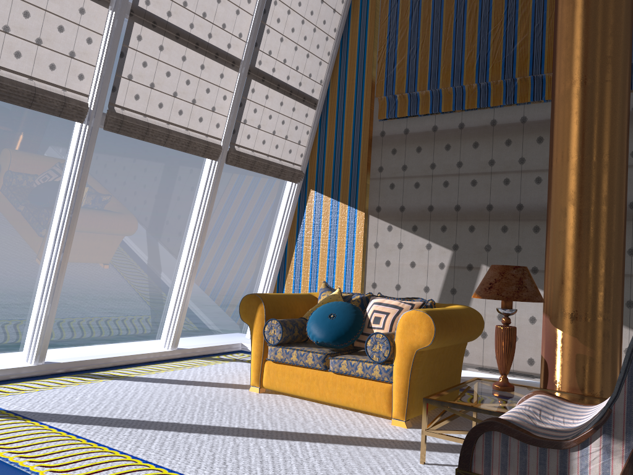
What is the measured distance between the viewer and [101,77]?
4552 mm

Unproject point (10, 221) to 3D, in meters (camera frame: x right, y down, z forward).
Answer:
(-13.74, -0.96, 23.73)

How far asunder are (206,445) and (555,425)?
1.93 metres

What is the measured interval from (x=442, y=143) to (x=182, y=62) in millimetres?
2861

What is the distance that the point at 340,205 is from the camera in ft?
22.1

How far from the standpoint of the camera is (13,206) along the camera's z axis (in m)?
23.8

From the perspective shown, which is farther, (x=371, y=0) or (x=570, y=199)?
(x=371, y=0)

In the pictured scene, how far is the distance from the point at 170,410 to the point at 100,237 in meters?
24.8

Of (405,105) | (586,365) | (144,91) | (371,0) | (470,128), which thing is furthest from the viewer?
(371,0)

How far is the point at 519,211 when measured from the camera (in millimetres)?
5580

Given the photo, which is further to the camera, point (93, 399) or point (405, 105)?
point (405, 105)

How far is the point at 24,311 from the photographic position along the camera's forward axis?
24.4 meters

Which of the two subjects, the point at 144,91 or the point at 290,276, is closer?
the point at 144,91

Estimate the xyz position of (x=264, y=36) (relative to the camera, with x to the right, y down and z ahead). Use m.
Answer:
(-0.68, -2.23, 5.91)

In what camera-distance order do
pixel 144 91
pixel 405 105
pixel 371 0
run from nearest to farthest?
pixel 144 91 < pixel 405 105 < pixel 371 0

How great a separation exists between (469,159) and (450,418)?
3.30m

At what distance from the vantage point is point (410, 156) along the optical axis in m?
6.30

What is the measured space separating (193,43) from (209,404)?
10.9 ft

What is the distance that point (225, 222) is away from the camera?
30.8 m

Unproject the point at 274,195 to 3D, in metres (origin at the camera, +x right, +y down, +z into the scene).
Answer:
(-3.18, -2.82, 32.54)

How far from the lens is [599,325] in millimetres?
3512

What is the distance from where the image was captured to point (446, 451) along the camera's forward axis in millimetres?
3320

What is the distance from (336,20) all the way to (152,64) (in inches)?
109
